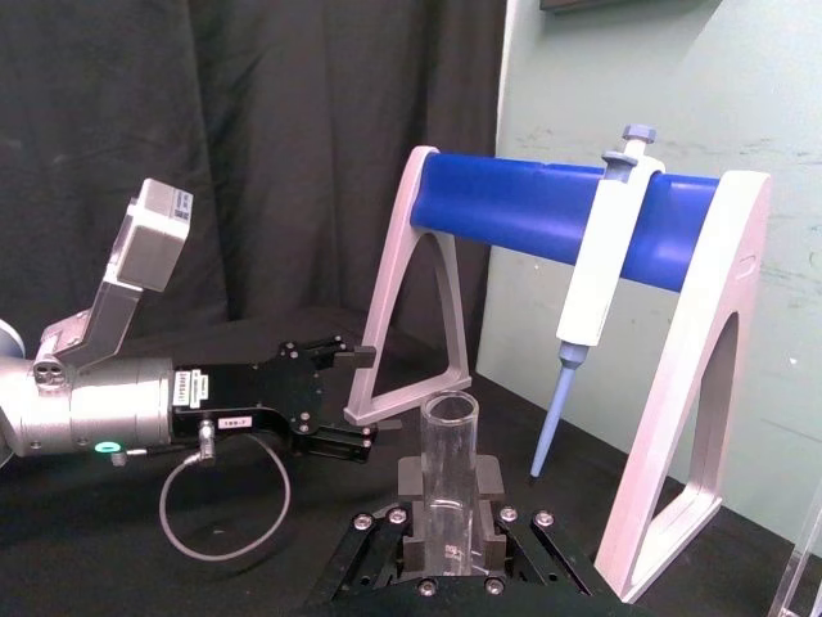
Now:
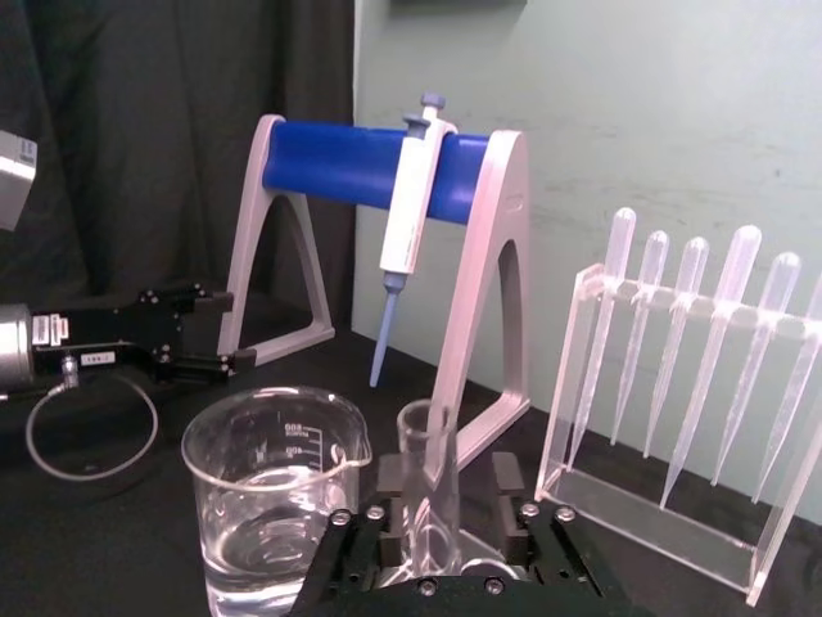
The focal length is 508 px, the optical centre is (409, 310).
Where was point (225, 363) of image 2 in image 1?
[367, 436]
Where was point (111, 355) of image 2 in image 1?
[248, 419]
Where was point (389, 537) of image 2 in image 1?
on the gripper
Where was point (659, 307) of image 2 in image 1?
out of view
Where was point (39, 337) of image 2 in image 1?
[179, 397]
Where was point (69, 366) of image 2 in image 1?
[207, 432]
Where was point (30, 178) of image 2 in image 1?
[183, 236]
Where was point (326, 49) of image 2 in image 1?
[472, 71]
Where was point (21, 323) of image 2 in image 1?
[163, 381]
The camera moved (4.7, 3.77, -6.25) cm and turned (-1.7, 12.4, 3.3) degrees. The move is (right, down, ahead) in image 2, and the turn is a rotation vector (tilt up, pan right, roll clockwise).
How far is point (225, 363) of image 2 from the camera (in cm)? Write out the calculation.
Same point in image 1: (367, 436)
Lens distortion: small
Corrected for the turn = (367, 436) rotated by (1.7, -12.4, -3.3) degrees = (261, 430)
Disparity in y = 430 - 363 = 67 px
Pixels from centre = 430 - 310 = 120 px
Depth = (focal length × move down - pixels from centre × move ahead) / disparity = (508 × 3.77 - 120 × (-6.25)) / 67 = (1915.16 - (-750)) / 67 = 2665.16 / 67 = 39.8 cm
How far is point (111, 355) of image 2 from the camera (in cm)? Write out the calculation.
Same point in image 1: (248, 419)
Lens distortion: small
Corrected for the turn = (248, 419) rotated by (1.7, -12.4, -3.3) degrees = (125, 426)
Disparity in y = 426 - 355 = 71 px
Pixels from centre = 426 - 310 = 116 px
Depth = (focal length × move down - pixels from centre × move ahead) / disparity = (508 × 3.77 - 116 × (-6.25)) / 71 = (1915.16 - (-725)) / 71 = 2640.16 / 71 = 37.2 cm
